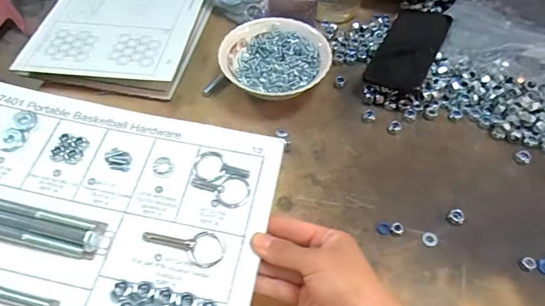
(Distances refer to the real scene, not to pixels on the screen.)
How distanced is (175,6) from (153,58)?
4.92 inches

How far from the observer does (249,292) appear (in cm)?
31.2

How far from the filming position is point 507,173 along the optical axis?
1.671ft

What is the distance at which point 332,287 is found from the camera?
28.6cm

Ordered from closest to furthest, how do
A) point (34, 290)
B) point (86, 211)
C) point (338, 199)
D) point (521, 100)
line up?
point (34, 290) → point (86, 211) → point (338, 199) → point (521, 100)

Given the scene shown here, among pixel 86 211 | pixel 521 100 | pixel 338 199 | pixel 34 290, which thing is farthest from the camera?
pixel 521 100

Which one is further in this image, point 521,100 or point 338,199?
point 521,100

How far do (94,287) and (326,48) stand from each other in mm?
407

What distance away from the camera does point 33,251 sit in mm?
317

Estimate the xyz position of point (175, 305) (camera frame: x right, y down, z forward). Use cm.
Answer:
(-7.0, 11.1, 30.0)

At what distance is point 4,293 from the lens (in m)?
0.300

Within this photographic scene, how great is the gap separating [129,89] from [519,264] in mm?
522

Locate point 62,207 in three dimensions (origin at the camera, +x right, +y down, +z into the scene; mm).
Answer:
(-173, 45, 341)

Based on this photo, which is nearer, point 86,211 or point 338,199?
point 86,211

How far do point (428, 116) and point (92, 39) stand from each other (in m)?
0.484

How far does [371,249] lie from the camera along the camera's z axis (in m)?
0.446

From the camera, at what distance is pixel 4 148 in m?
0.368

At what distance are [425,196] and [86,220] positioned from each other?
36.8 centimetres

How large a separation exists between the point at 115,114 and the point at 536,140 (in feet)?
1.665

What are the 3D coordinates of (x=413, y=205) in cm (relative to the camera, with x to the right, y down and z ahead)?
(16.5, 6.1, 48.4)

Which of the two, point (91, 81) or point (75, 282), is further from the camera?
point (91, 81)

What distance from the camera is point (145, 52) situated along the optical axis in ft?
1.897

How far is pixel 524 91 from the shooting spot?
1.772 feet
